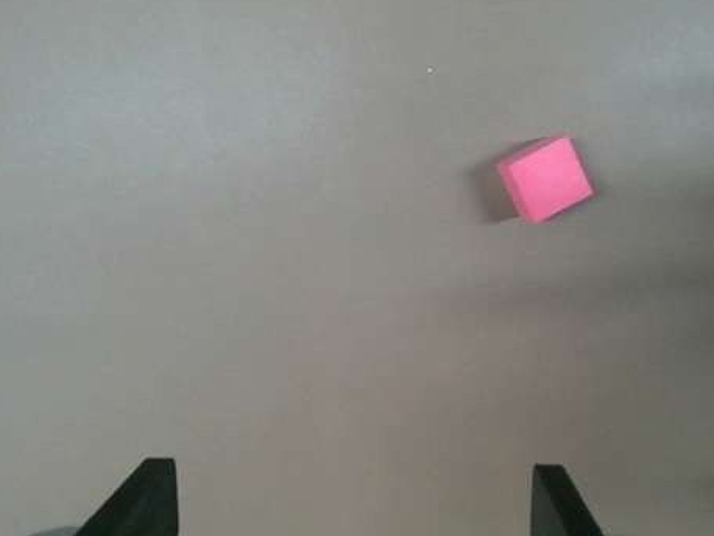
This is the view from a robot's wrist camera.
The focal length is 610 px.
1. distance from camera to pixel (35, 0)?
~58.6 centimeters
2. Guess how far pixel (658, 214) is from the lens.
~59.6 centimeters
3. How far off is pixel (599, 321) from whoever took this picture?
~62.2 centimeters
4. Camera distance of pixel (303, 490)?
~67.9 centimeters
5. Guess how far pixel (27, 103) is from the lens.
~60.7 centimeters
